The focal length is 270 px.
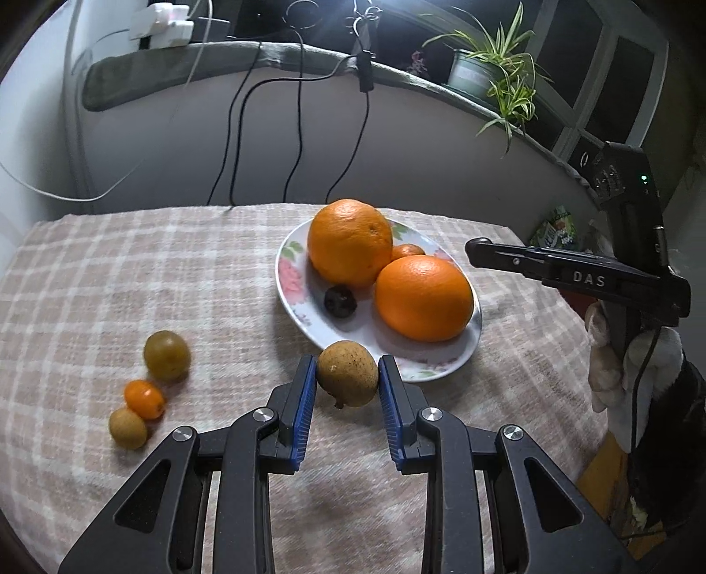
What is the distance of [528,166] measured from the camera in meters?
0.507

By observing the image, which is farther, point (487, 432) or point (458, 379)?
point (458, 379)

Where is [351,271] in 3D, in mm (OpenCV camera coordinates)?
(3, -16, 200)

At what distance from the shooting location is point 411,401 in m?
0.087

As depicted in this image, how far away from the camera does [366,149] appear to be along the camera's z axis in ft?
1.365

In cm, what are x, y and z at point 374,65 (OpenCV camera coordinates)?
(4.0, -34.2, 29.9)

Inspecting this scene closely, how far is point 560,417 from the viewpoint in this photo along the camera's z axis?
19.3 centimetres

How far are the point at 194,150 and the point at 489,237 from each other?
496mm

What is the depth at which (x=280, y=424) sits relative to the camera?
0.245 feet

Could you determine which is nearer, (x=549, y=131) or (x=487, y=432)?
(x=487, y=432)

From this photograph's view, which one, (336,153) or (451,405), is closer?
(451,405)

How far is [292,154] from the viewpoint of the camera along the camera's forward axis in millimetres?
390

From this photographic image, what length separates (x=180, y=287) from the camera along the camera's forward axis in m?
0.195

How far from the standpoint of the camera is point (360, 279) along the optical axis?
0.206 meters

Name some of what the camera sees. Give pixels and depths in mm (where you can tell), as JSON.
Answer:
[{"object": "small tangerine", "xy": [407, 251]}, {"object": "small tan fruit", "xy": [128, 428]}, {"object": "brown speckled fruit", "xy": [347, 370], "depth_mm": 106}, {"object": "floral plate", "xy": [291, 265], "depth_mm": 206}, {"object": "checked cloth", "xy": [133, 265], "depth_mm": 190}, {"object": "green-brown fruit", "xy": [167, 356], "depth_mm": 134}]

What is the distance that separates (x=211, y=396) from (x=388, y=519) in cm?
13.6

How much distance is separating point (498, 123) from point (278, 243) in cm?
49.4

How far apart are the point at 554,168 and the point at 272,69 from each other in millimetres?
719
